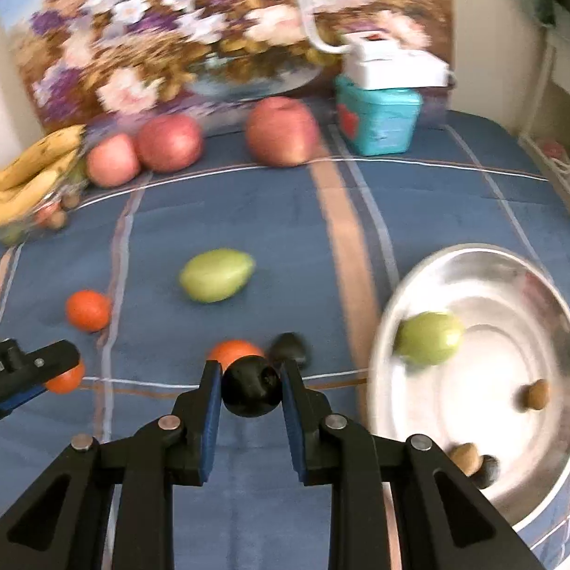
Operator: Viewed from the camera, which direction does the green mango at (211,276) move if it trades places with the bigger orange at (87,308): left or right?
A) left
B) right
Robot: A)
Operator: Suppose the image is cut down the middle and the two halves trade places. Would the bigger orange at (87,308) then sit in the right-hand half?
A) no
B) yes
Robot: B)
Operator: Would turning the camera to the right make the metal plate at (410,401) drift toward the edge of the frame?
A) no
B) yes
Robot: A)
